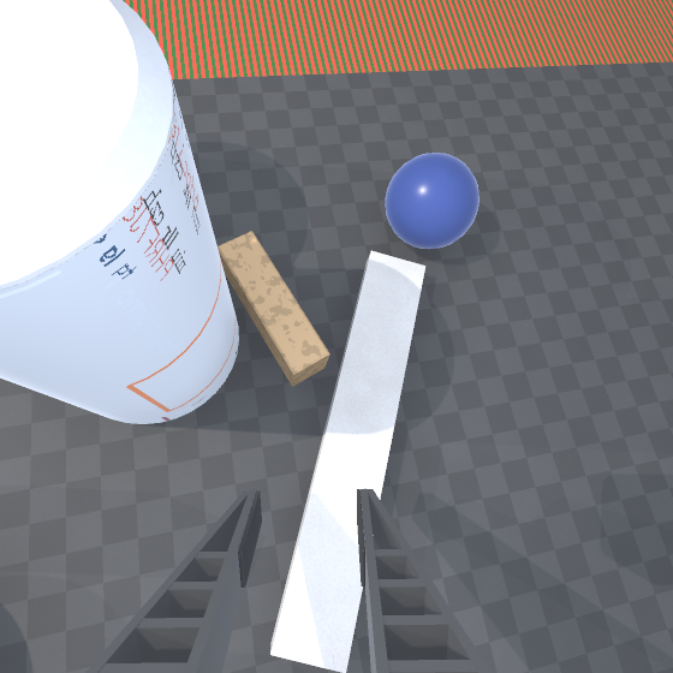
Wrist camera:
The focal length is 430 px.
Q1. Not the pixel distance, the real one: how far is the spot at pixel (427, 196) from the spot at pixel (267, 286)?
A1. 7 cm

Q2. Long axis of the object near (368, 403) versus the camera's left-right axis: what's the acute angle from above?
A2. 76°

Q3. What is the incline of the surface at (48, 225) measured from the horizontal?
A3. 45°

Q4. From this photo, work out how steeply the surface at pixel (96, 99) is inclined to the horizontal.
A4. 0°

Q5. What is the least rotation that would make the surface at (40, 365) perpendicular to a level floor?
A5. 0°

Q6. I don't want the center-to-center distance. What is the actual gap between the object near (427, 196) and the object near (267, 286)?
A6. 5 cm

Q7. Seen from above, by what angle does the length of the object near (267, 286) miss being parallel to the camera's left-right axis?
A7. 58°

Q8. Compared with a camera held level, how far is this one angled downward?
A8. 70°

